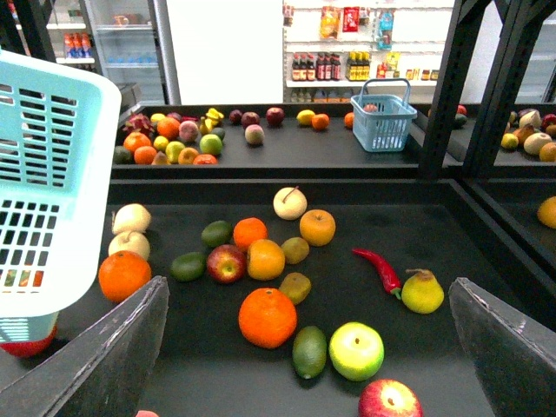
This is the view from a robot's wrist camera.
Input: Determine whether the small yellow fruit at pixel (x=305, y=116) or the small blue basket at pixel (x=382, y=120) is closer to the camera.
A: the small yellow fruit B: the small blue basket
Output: B
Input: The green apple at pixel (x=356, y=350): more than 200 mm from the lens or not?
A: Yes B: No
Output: A
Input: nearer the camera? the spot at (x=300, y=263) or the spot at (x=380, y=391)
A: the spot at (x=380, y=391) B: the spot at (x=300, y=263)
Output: A
